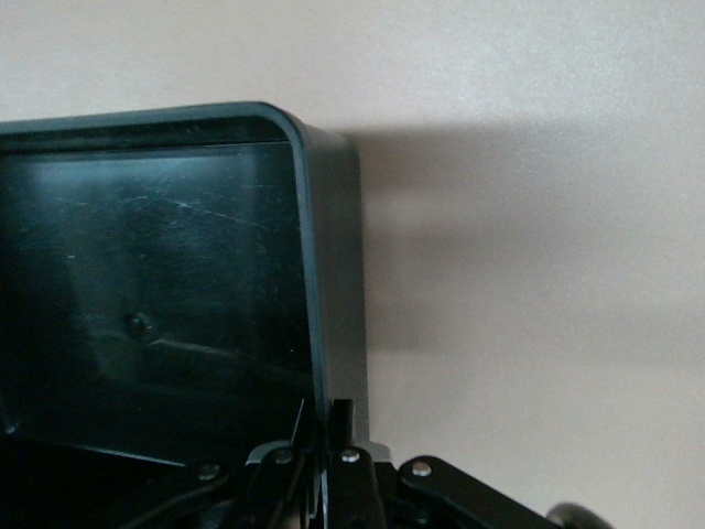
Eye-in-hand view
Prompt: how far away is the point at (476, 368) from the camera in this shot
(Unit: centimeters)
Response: About 24.4 cm from the camera.

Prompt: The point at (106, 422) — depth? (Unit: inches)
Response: The camera is 12.4 in from the point at (106, 422).

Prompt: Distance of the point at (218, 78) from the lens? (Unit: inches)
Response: 8.8 in, roughly.

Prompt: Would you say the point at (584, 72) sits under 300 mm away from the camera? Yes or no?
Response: Yes

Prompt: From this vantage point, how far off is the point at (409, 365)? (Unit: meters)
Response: 0.253 m or so.

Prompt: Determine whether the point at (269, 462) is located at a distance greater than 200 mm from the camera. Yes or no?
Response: No

